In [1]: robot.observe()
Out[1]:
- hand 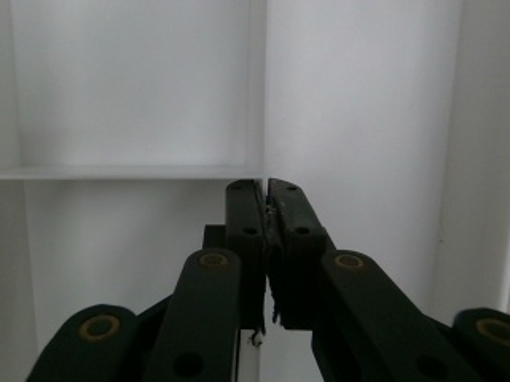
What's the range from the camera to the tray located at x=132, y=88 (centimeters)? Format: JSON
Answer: {"result_cm": 11.3}
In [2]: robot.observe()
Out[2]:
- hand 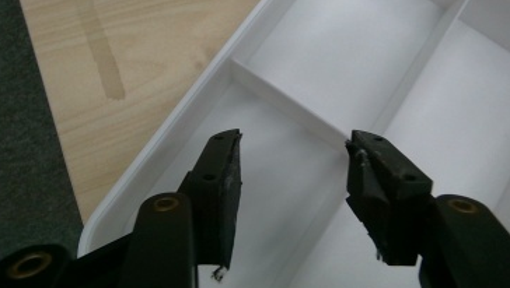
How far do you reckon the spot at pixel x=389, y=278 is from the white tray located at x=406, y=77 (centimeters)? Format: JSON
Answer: {"result_cm": 10.6}
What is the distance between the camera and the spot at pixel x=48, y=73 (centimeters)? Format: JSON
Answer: {"result_cm": 16.6}
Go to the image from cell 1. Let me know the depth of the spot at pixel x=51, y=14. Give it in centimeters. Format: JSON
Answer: {"result_cm": 10.5}
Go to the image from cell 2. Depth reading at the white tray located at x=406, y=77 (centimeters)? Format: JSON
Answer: {"result_cm": 16.2}
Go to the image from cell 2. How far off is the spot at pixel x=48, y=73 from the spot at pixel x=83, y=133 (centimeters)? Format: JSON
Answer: {"result_cm": 3.9}
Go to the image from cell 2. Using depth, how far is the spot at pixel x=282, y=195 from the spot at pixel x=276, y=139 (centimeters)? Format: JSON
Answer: {"result_cm": 2.9}
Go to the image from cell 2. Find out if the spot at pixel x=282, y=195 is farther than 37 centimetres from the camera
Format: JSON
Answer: {"result": false}
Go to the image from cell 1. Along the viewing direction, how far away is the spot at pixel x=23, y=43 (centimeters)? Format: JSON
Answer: {"result_cm": 10.5}
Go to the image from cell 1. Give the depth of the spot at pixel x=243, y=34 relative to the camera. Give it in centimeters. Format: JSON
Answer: {"result_cm": 11.7}
